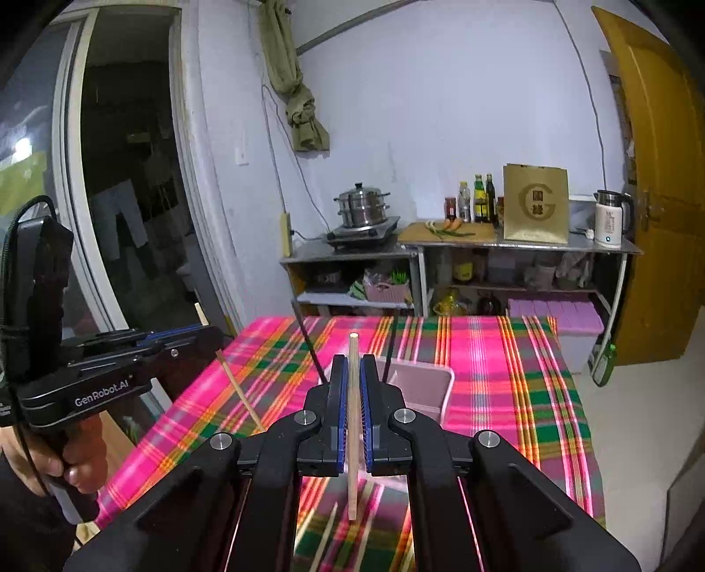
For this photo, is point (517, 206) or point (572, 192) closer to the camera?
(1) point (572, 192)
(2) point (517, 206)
2

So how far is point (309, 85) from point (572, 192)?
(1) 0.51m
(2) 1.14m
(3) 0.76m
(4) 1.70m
4

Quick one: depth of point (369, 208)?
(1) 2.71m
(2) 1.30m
2

